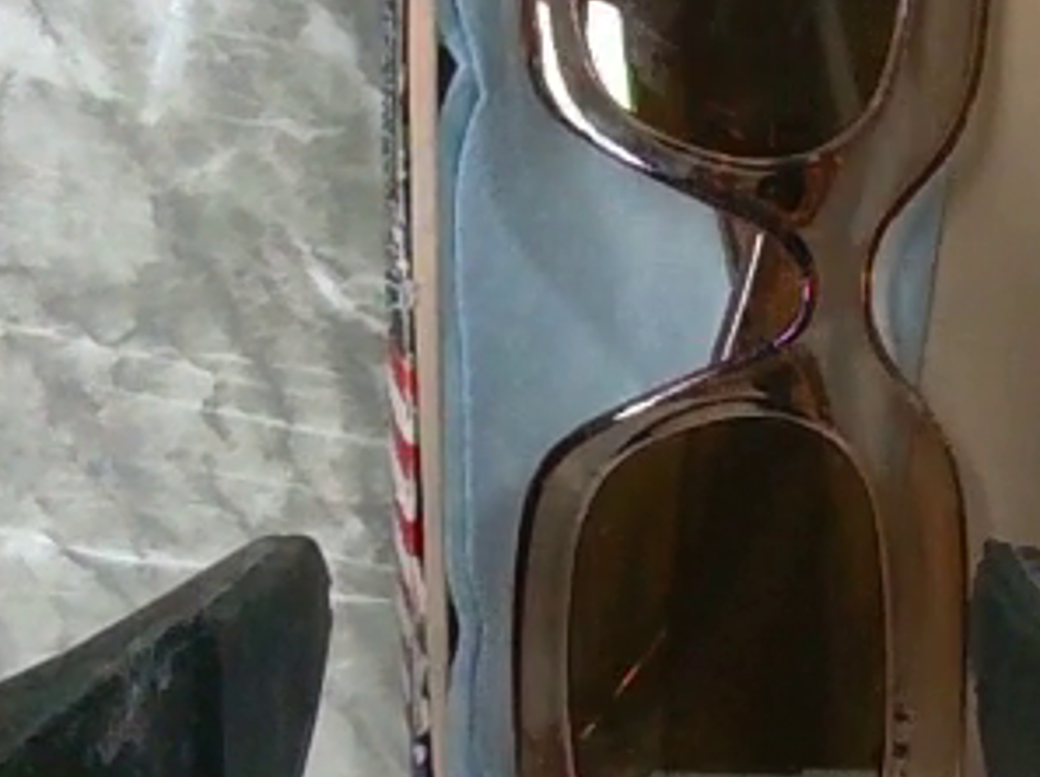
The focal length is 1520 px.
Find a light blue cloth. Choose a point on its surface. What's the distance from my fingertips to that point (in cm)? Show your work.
Where the fingertips would meet: pixel (648, 583), depth ≈ 14.9 cm
Light blue cloth: pixel (583, 250), depth ≈ 14.6 cm
Ahead = object depth − fingertip depth = 14.6 − 14.9 = -0.3 cm
Right of the fingertips ≈ -0.6 cm
Down from the fingertips ≈ -3.2 cm
Straight-line distance = √(ahead² + right² + down²) = √((-0.3)² + (-0.6)² + (-3.2)²) = 3.3 cm
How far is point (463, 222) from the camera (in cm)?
14.3
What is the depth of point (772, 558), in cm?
15.8
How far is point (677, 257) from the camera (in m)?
0.149
